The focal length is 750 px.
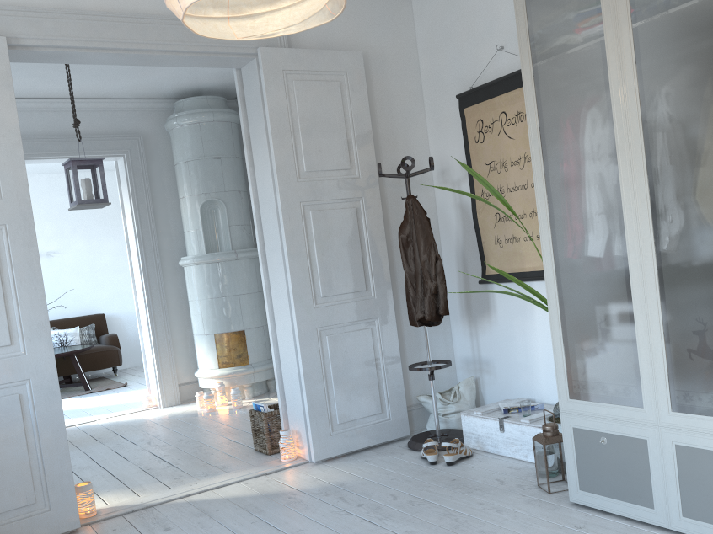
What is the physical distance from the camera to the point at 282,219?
4171 millimetres

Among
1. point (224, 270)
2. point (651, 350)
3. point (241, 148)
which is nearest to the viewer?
point (651, 350)

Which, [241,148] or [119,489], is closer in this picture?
[119,489]

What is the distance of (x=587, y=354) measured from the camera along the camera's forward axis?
548 cm

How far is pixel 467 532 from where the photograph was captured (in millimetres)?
2904

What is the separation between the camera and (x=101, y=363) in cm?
950

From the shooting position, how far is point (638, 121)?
8.54ft

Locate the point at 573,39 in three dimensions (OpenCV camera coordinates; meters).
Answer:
(1.58, -1.66, 5.52)

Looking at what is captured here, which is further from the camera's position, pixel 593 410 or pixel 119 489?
pixel 119 489

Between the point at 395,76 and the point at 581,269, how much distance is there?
1971 mm

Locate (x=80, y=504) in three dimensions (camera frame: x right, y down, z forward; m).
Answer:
(-1.38, 1.19, 3.70)

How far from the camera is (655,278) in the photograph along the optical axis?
2.61 meters

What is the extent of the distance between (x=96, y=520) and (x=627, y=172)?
9.62 feet

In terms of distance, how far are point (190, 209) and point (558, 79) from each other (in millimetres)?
3293

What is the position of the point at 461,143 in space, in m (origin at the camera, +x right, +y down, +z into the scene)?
(0.63, -0.74, 4.55)

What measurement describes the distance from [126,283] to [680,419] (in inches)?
364

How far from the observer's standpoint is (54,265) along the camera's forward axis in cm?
1022

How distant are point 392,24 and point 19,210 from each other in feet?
8.21

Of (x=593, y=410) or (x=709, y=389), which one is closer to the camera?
(x=593, y=410)

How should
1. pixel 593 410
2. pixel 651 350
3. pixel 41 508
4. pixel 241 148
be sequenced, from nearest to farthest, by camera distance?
pixel 651 350
pixel 593 410
pixel 41 508
pixel 241 148

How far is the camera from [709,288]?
4537 millimetres

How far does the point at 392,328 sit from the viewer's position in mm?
4503

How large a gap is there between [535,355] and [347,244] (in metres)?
1.25
